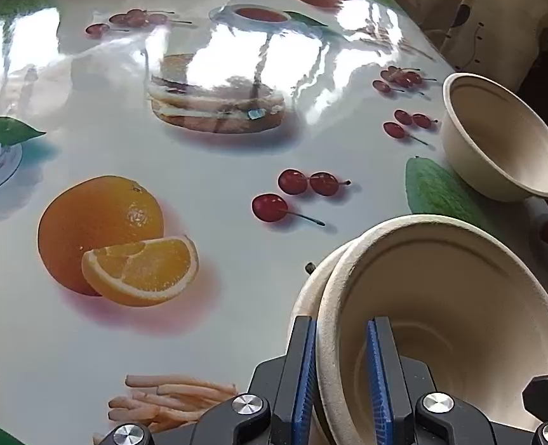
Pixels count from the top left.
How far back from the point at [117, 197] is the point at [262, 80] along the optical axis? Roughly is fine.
9 cm
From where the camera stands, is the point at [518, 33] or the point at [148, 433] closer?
the point at [148, 433]
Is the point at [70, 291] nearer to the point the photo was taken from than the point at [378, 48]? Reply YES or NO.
YES
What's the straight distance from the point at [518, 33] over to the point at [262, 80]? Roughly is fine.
46 cm
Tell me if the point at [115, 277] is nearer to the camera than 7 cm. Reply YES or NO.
NO
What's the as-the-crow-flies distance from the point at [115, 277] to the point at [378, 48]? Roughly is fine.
33 cm
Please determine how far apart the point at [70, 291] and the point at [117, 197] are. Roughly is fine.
5 cm
